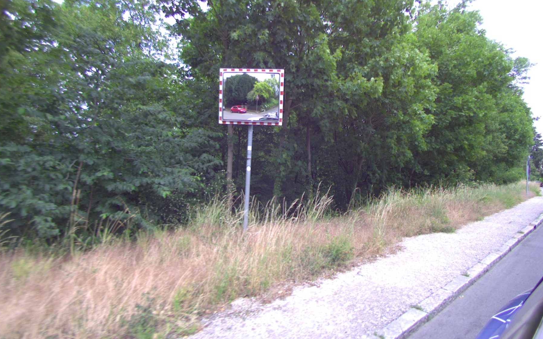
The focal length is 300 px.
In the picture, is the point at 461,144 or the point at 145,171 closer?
the point at 145,171

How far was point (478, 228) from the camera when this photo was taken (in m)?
8.10

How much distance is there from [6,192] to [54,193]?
37.2 inches

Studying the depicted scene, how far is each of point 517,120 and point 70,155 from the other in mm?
28383

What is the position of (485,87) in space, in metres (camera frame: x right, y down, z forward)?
(11.70, -4.31, 16.78)

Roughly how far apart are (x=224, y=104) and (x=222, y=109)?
0.31 feet

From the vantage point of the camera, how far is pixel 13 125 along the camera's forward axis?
5.67 m

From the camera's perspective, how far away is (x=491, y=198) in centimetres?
1288

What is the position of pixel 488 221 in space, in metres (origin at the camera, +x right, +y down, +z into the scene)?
(6.59, 1.51, 9.30)

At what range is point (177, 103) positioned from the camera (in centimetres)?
1136

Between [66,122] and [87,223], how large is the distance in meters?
1.95

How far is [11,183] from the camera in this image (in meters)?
4.09

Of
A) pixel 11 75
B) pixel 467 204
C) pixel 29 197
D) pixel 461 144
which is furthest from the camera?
pixel 461 144

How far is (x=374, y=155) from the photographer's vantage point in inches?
470

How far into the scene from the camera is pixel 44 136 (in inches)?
242

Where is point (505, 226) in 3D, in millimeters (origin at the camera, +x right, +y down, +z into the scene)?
(6287, 1487, 8265)

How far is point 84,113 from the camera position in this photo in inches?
238

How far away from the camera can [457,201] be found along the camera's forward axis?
405 inches

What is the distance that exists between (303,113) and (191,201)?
4194 mm

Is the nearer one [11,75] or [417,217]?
[11,75]

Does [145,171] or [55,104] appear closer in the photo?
[55,104]

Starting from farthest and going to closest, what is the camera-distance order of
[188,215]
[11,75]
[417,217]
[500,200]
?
[500,200] → [188,215] → [417,217] → [11,75]

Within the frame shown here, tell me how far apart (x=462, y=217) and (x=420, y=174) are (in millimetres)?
6932
